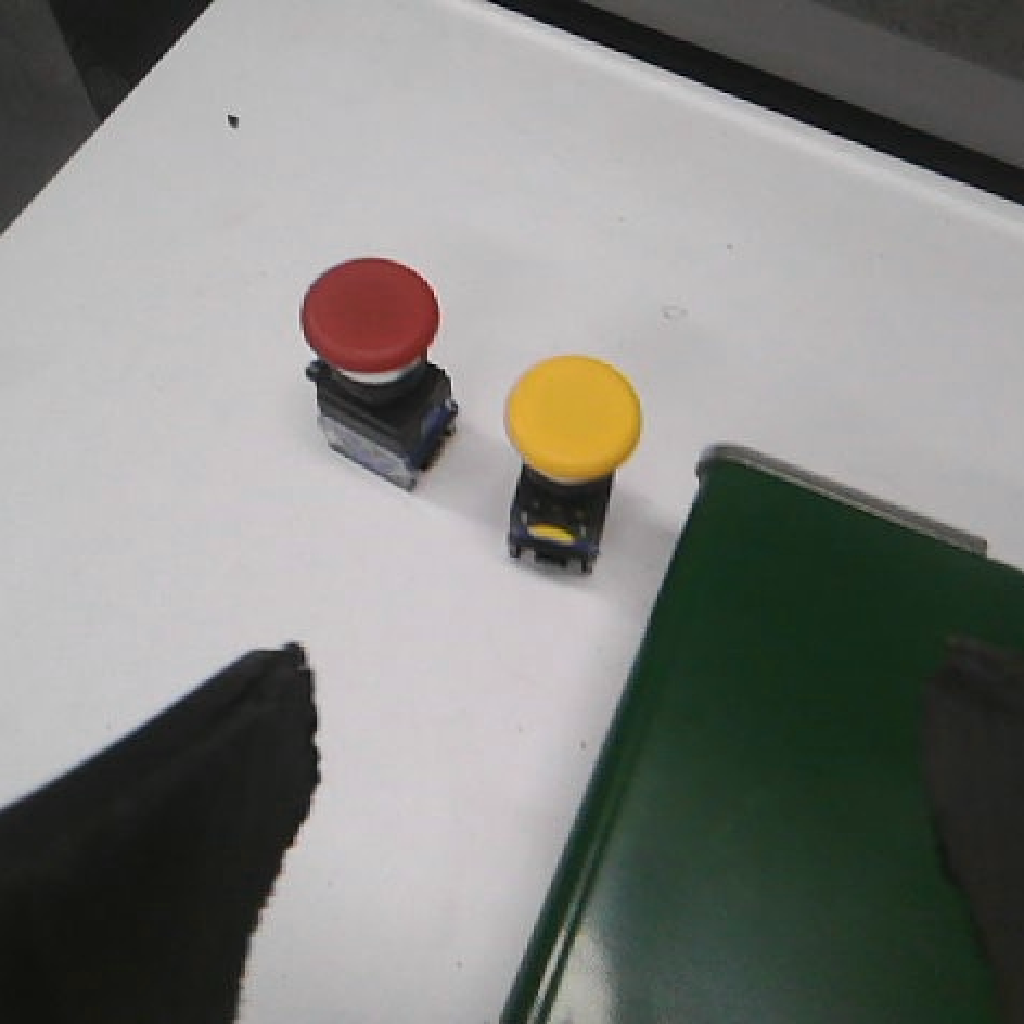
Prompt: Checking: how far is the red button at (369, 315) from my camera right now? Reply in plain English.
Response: In this image, the depth of the red button at (369, 315) is roughly 0.30 metres.

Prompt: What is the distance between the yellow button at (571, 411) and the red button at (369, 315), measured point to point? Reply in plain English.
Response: The segment joining the yellow button at (571, 411) and the red button at (369, 315) has a length of 0.06 metres.

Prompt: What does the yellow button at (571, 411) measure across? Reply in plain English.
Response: The real-world width of the yellow button at (571, 411) is close to 0.04 metres.

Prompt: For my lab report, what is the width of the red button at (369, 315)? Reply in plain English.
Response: The red button at (369, 315) is roughly 0.04 metres across.

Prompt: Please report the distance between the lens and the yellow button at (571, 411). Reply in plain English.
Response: The distance from the camera to the yellow button at (571, 411) comes out to 0.30 metres.

